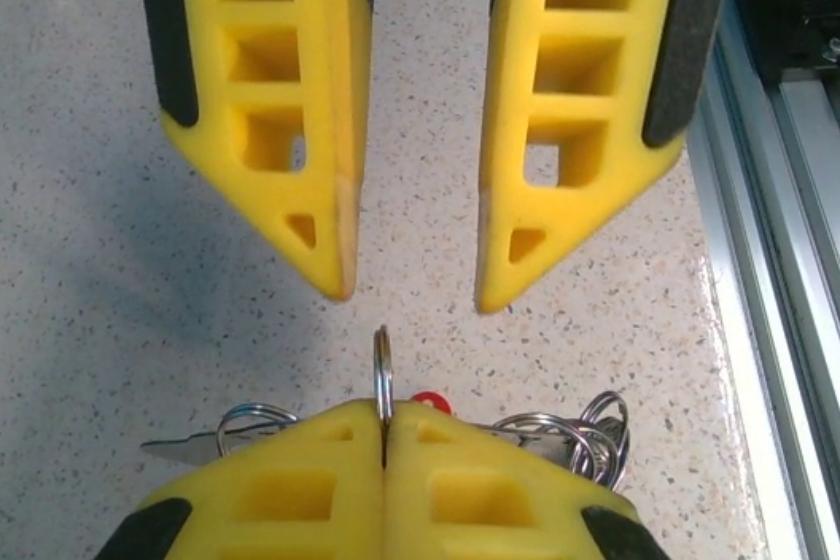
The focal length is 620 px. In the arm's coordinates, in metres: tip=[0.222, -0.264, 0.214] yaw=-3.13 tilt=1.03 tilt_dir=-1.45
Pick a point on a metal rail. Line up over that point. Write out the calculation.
Metal rail: at (807, 307)
Where the gripper would land: (475, 536)
Gap right in the picture ≈ 0.158 m
Gap up in the picture ≈ 0.092 m
Picture right, in the arm's axes = (cos(yaw), sin(yaw)) = (cos(-3.13), sin(-3.13)) = (-1.000, -0.012)
Picture up, in the arm's axes = (-sin(yaw), cos(yaw)) = (0.012, -1.000)
Move = gap right × picture right + gap up × picture up = 0.158 × (-1.000, -0.012) + 0.092 × (0.012, -1.000) = (-0.157, -0.094) m
Goal = tip + move = (0.222, -0.264) + (-0.157, -0.094) = (0.065, -0.358) m
Length of the move = √((-0.157)² + (-0.094)²) = 0.183 m
Lined up before the move (within 0.02 m)? 0.183 ≥ 0.02, so no
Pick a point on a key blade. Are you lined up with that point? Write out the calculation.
Key blade: at (178, 447)
Where the gripper would land: (475, 536)
Gap right in the picture ≈ -0.142 m
Gap up in the picture ≈ 0.040 m
Picture right, in the arm's axes = (cos(yaw), sin(yaw)) = (cos(-3.13), sin(-3.13)) = (-1.000, -0.012)
Picture up, in the arm's axes = (-sin(yaw), cos(yaw)) = (0.012, -1.000)
Move = gap right × picture right + gap up × picture up = -0.142 × (-1.000, -0.012) + 0.040 × (0.012, -1.000) = (0.142, -0.038) m
Goal = tip + move = (0.222, -0.264) + (0.142, -0.038) = (0.364, -0.302) m
Length of the move = √(0.142² + (-0.038)²) = 0.147 m
Lined up (within 0.02 m)? 0.147 ≥ 0.02, so no
